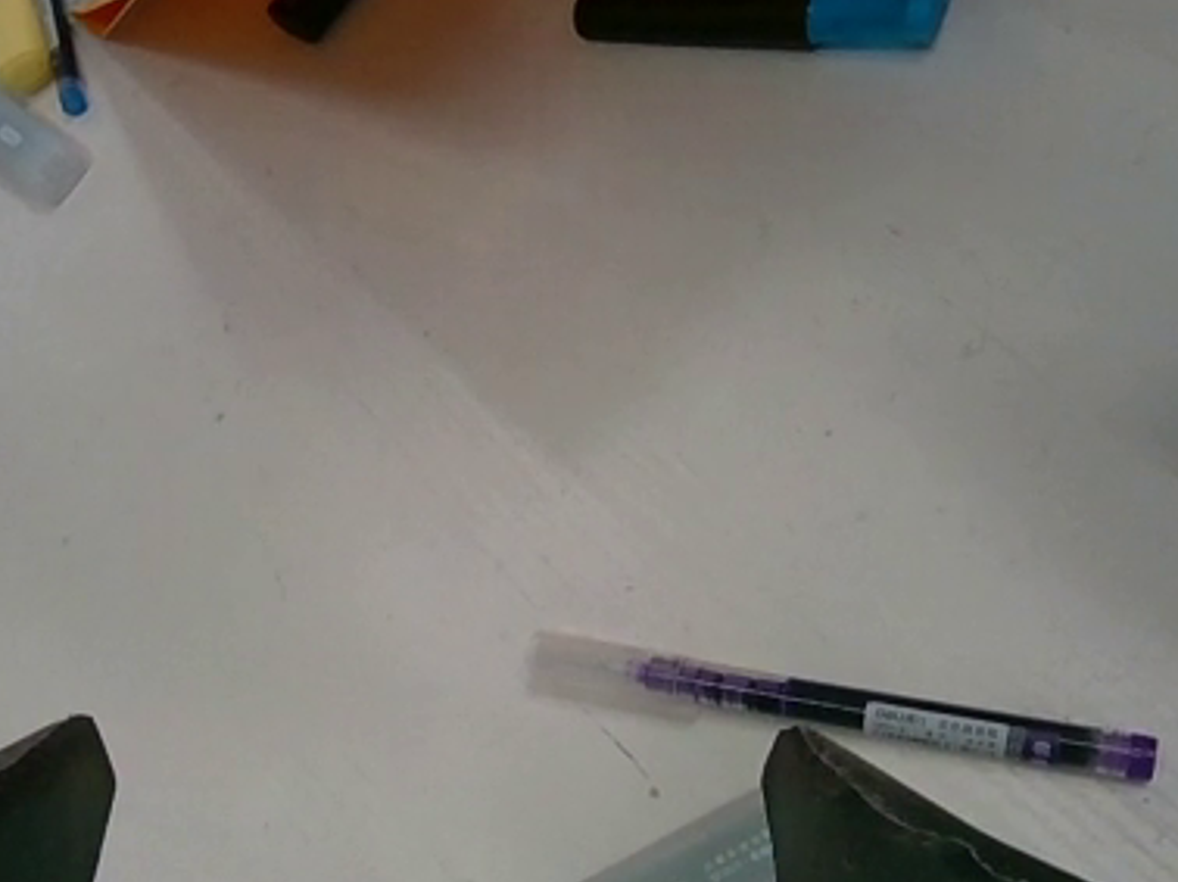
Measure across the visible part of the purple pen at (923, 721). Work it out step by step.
Real span ≈ 14.3 cm
Edges: (533, 656), (1157, 761)
Apparent span = sqrt((1157 - 533)^2 + (761 - 656)^2) = 633 px
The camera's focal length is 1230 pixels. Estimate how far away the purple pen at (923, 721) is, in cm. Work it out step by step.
Depth = focal length * real span / apparent span = 1230 * 14.3 / 633 = 27.8 cm
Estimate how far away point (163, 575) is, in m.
0.373
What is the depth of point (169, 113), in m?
0.435
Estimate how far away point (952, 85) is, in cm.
31.7
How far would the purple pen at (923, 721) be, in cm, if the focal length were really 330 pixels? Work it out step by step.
Depth = focal length * real span / apparent span = 330 * 14.3 / 633 = 7.5 cm
